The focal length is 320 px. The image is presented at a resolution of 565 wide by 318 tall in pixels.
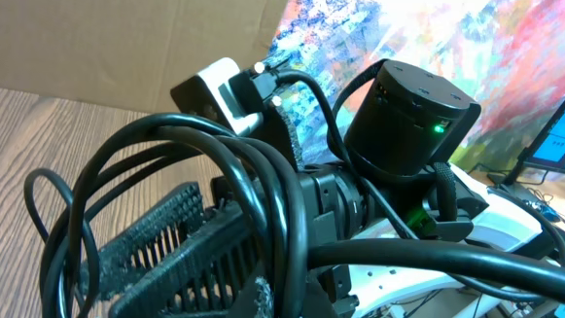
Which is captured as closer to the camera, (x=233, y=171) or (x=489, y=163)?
(x=233, y=171)

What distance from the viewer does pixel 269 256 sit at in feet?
0.272

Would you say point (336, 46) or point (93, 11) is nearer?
point (93, 11)

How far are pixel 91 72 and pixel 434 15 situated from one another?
0.836m

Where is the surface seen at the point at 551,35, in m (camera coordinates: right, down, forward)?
(0.869, -0.399, 0.998)

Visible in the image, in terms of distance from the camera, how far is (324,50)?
2.608ft

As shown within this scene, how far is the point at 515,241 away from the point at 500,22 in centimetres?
81.2

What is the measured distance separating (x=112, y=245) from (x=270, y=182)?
0.118 metres

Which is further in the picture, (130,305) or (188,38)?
(188,38)

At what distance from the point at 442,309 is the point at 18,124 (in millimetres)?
2044

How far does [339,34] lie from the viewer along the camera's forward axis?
780 mm

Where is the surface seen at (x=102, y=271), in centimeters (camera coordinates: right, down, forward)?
(-8.9, 5.6, 15.7)

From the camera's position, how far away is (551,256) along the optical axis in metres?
0.378

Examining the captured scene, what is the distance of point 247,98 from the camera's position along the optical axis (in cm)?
16.3

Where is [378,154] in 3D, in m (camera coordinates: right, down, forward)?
(0.060, -0.003, 0.197)

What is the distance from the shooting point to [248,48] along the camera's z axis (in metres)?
0.729

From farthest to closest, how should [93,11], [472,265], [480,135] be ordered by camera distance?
[480,135] → [93,11] → [472,265]

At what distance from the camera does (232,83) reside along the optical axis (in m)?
0.161

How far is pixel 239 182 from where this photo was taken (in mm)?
91

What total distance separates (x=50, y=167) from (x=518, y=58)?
1315 millimetres

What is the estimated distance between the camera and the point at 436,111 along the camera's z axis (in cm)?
17.2

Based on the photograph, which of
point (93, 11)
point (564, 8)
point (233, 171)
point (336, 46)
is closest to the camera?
point (233, 171)

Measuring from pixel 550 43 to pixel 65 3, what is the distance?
1.357 metres
